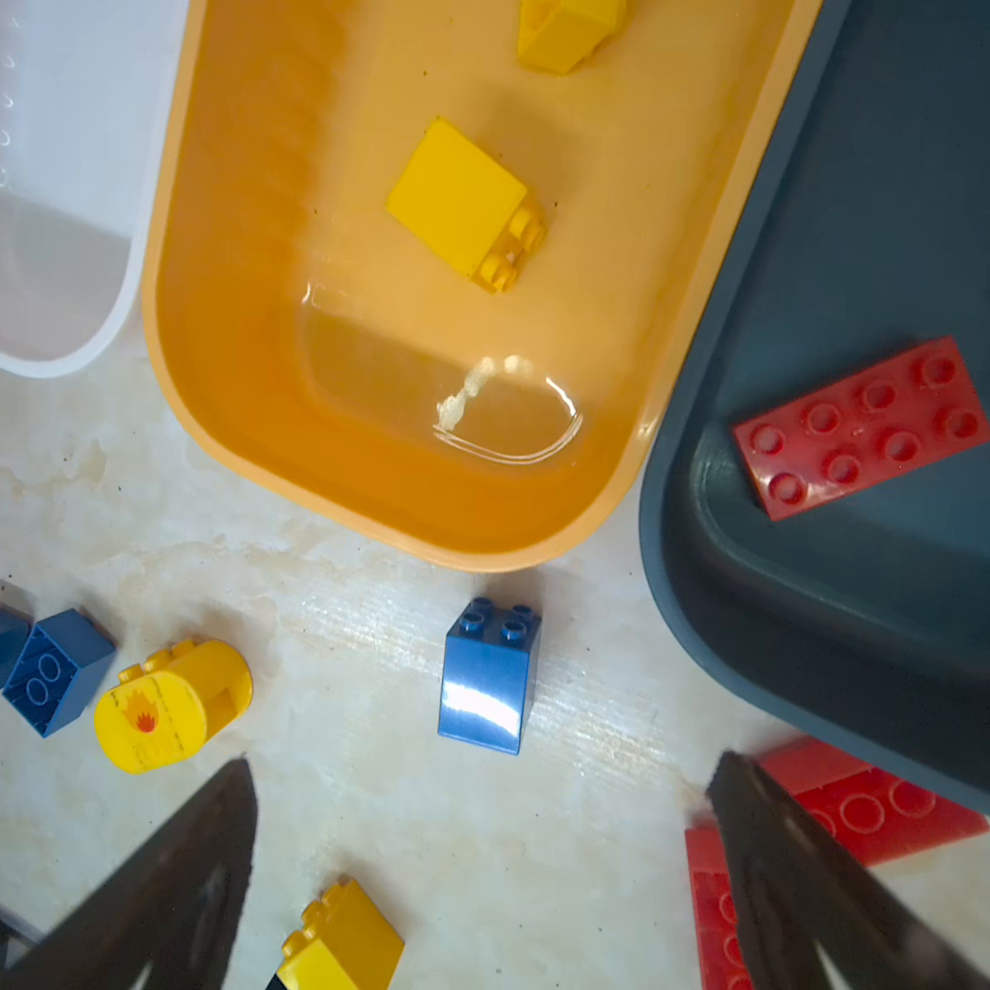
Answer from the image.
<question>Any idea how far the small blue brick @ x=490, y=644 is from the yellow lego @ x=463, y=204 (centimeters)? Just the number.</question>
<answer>14.1</answer>
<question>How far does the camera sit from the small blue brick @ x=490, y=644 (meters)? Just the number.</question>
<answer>0.200</answer>
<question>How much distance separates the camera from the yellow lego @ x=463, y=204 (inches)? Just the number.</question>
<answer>7.0</answer>
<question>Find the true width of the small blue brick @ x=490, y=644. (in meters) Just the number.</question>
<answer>0.032</answer>
